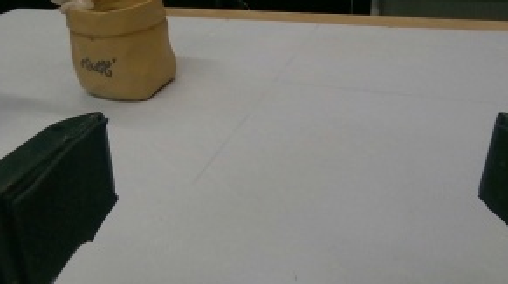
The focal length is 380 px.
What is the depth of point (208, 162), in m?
0.238
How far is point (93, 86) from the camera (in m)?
0.315
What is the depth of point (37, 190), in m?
0.064
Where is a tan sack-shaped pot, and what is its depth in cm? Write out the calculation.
Pixel: (119, 40)
Edges: (73, 52), (168, 38)
Size in the image = √((168 − 73)² + (52 − 38)²) = 96 px
Real size ≈ 7.6 cm
Distance from the camera = focal length × real size / size in the image = 380 × 7.6 / 96 = 30.1 cm
